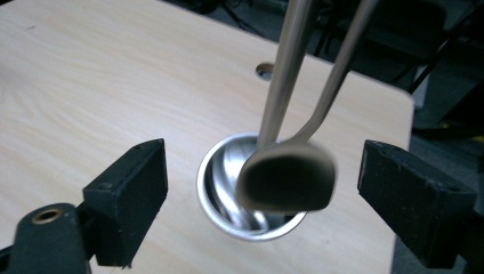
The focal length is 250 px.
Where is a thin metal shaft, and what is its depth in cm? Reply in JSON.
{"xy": [295, 46], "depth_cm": 14.9}
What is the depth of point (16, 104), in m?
0.366
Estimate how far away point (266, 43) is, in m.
0.491
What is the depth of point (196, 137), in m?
0.354
